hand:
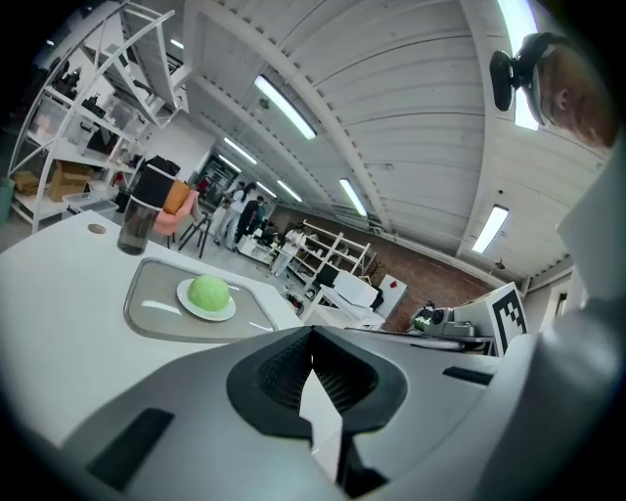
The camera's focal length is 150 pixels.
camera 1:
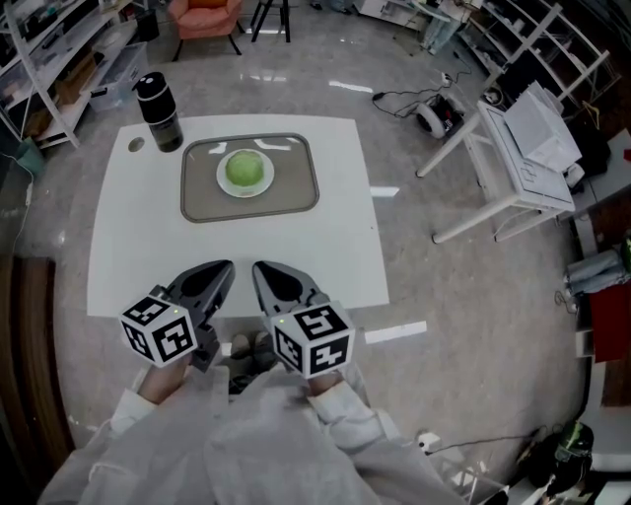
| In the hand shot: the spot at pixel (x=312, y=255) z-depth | 492 centimeters. |
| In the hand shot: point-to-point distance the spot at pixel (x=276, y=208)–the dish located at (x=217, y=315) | 576 centimeters. |
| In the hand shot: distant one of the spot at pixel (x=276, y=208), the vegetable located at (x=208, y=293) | The spot at pixel (x=276, y=208). |
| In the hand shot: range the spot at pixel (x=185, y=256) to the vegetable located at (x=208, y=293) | 27 centimeters. |
